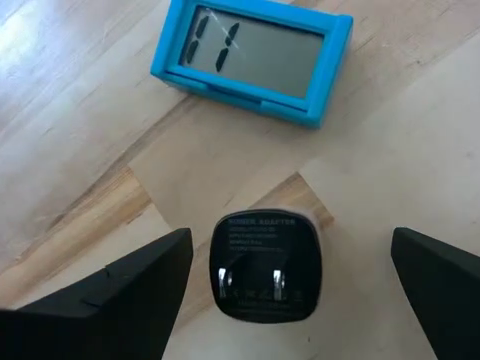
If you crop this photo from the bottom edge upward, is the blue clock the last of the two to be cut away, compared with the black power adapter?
yes
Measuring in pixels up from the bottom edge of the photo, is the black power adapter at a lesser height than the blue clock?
yes
